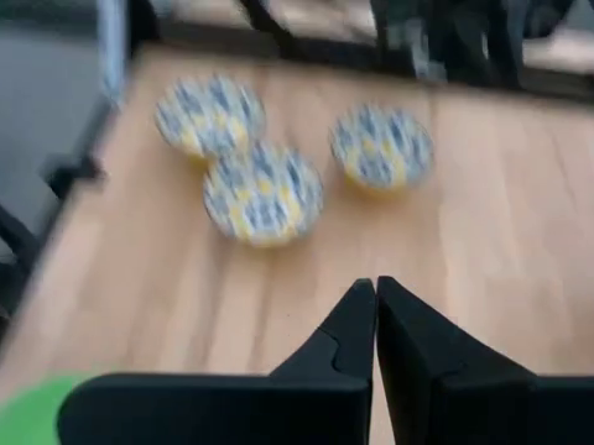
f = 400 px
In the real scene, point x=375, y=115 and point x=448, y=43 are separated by 15.8 cm, point to point.
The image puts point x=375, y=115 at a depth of 50.1 cm.
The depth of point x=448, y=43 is 34.9 cm.
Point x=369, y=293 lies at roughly 9.4 cm from the camera.
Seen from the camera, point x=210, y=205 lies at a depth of 41.7 cm.
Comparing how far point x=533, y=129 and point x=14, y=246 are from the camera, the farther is point x=533, y=129.
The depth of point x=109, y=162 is 50.0 cm.
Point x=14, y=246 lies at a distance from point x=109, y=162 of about 13.3 cm.
